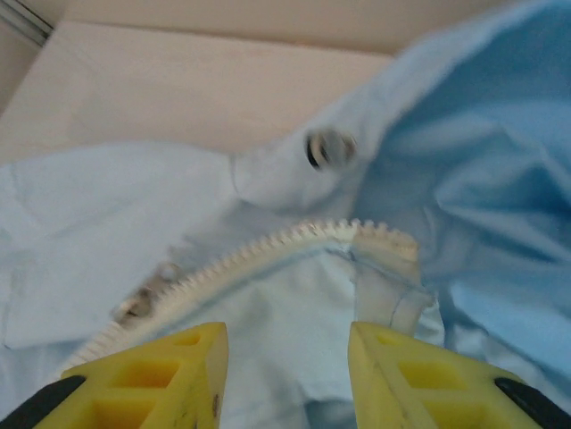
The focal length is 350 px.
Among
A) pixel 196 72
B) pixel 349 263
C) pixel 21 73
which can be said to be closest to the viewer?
pixel 349 263

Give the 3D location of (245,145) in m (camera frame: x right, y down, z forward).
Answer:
(-0.028, -0.052, 0.262)

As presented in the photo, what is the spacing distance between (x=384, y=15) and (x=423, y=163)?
11.1cm

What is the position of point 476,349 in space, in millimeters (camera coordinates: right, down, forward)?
(63, 44, 114)

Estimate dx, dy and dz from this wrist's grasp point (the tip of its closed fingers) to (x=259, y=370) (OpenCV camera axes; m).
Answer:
(-0.011, 0.028, 0.043)

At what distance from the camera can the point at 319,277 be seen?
13.4 cm

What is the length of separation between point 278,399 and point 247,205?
0.289 feet

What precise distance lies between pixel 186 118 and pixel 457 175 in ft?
0.760

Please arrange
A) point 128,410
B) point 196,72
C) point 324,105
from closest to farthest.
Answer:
1. point 128,410
2. point 324,105
3. point 196,72

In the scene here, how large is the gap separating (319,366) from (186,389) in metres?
0.080

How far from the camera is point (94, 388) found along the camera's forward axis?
0.200ft

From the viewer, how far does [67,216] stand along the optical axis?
236 millimetres

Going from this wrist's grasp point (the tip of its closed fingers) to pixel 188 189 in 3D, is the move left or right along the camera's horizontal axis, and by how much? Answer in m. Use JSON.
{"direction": "left", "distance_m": 0.055}

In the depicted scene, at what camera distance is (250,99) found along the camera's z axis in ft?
0.905

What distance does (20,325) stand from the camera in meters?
0.208

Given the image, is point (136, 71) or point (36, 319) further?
point (136, 71)

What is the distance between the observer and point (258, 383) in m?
0.136

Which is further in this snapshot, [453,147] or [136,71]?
[136,71]

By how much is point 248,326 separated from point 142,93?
0.958 feet

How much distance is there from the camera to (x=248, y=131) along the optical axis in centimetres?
26.6

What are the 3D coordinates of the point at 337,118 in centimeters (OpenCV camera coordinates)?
(2.4, -4.2, 15.4)

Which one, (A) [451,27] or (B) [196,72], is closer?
(A) [451,27]

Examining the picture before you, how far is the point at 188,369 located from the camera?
6.7 cm

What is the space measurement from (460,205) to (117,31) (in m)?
0.434

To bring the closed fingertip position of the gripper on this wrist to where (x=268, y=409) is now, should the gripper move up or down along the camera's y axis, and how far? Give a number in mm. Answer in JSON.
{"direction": "down", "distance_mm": 41}

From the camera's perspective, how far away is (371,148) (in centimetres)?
14.8

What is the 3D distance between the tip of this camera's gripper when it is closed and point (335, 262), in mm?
45
